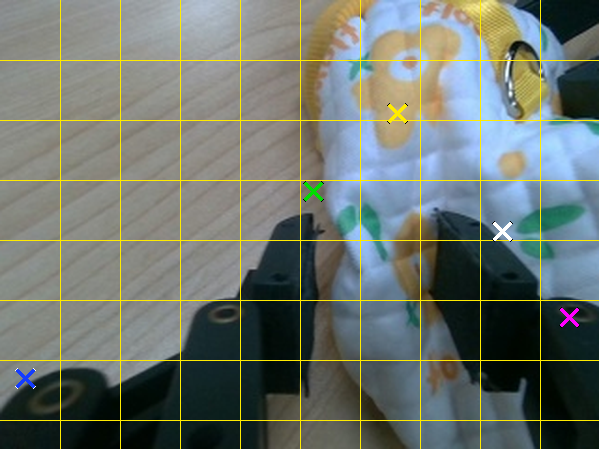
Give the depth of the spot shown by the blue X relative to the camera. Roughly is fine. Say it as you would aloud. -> One hundred eleven millimetres.
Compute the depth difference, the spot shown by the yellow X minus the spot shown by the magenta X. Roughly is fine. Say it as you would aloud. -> Forty-one millimetres.
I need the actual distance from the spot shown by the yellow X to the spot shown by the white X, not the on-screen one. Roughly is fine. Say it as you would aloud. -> Forty-one millimetres.
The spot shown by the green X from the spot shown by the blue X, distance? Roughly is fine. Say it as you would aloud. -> Ninety-seven millimetres.
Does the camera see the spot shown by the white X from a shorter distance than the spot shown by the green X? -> Yes.
